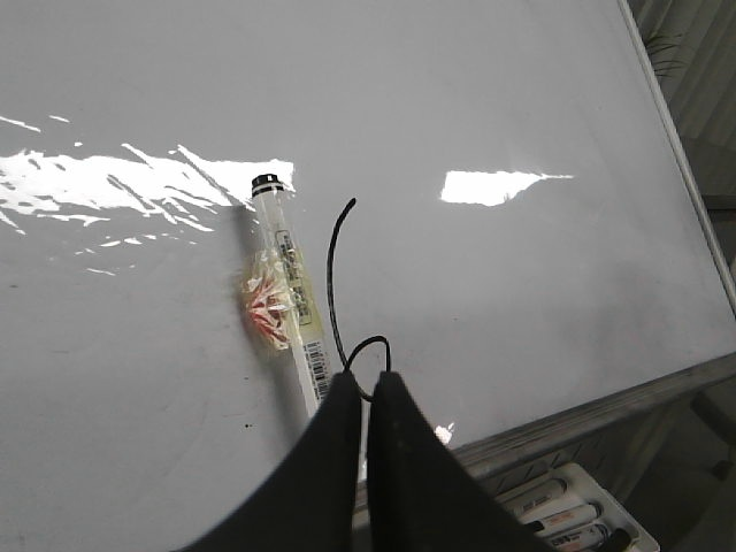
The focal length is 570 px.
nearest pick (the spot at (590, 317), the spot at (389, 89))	The spot at (389, 89).
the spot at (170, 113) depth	10.8 inches.
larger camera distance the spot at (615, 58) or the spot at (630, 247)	The spot at (615, 58).
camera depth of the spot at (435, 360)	12.9 inches.
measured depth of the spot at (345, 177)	13.0 inches.
